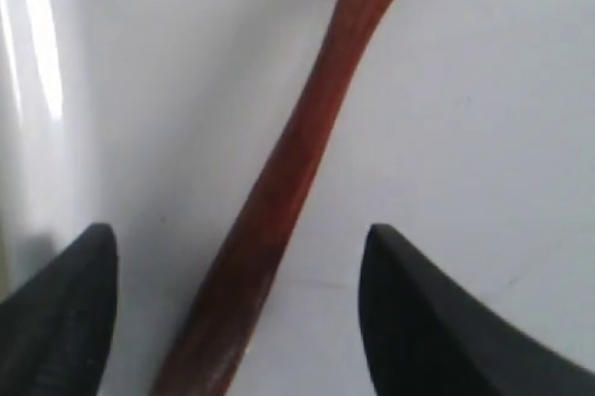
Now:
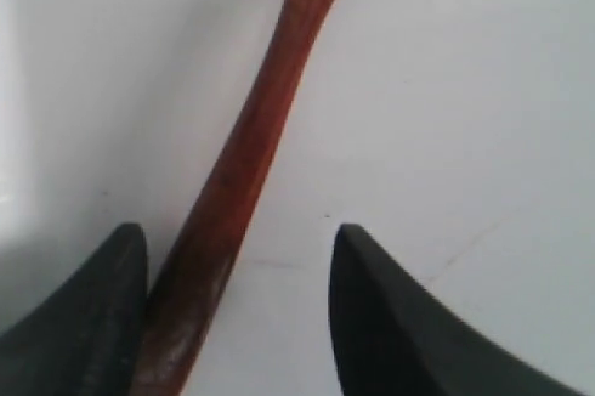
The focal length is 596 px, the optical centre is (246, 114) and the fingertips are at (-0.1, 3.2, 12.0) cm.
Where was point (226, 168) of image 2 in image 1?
[268, 181]
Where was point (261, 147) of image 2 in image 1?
[304, 161]
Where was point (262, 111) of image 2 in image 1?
[307, 125]
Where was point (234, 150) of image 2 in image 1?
[277, 163]
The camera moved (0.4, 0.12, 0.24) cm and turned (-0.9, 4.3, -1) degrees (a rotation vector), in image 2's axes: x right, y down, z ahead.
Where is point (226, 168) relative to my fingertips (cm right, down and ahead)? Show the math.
Same point in image 1: (268, 181)
Lens distortion: small
Corrected for the turn = (268, 181) rotated by (0.9, -4.3, 1) degrees = (222, 172)
Disparity in x = 222 - 226 = -4 px, too small to triangulate
Estimated depth ≈ 11.8 cm
Right of the camera = (x - centre x) × depth / focal length = (226 - 246) × 11.8 / 596 = -0.4 cm
Down from the camera = (y - centre y) × depth / focal length = (168 - 114) × 11.8 / 596 = 1.1 cm
From the fingertips = (right, down, depth) - fingertips = (-0.4, 1.1, 11.8) - (-0.1, 3.2, 12.0) = (-0.3, -2.1, -0.2) cm
Is that point where the fingertips would close? no
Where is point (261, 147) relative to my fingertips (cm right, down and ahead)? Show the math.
Same point in image 1: (304, 161)
Lens distortion: small
Corrected for the turn = (304, 161) rotated by (0.9, -4.3, 1) degrees = (258, 152)
Disparity in y = 152 - 147 = 5 px, too small to triangulate
Estimated depth ≈ 11.7 cm
Right of the camera = (x - centre x) × depth / focal length = (261 - 246) × 11.7 / 596 = 0.3 cm
Down from the camera = (y - centre y) × depth / focal length = (147 - 114) × 11.7 / 596 = 0.6 cm
From the fingertips = (right, down, depth) - fingertips = (0.3, 0.6, 11.7) - (-0.1, 3.2, 12.0) = (0.4, -2.6, -0.3) cm
Is that point where the fingertips would close? no
